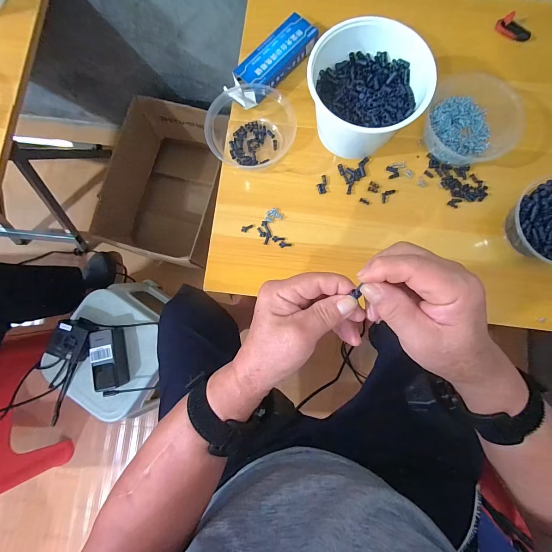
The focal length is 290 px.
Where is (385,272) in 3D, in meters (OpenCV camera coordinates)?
(0.079, -0.003, 0.208)

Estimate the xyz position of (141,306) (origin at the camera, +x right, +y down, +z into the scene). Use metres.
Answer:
(-0.345, 0.078, 0.758)

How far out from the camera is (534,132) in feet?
1.538

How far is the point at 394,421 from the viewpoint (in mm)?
459

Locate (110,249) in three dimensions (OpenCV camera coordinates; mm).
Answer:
(-574, -96, 1025)

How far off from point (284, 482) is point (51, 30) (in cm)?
110.7

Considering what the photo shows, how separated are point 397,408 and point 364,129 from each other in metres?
0.423

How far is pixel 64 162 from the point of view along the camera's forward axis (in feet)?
3.501

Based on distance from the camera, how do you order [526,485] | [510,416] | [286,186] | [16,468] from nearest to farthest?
[510,416]
[526,485]
[286,186]
[16,468]

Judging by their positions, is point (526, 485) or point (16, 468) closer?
point (526, 485)

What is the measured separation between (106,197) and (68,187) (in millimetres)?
364

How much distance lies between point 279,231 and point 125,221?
2.223 feet

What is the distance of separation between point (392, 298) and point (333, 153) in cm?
34.1

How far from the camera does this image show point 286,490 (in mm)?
305

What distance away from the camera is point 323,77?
0.421m

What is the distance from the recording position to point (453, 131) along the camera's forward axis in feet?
1.499

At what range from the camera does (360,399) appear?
0.486m

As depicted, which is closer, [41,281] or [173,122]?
[41,281]

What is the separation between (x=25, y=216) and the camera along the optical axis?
102.3cm

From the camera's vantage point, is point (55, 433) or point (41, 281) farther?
point (55, 433)

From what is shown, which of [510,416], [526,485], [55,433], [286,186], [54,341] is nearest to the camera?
[510,416]

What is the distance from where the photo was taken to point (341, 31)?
38.4cm

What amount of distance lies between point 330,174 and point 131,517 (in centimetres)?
48.2
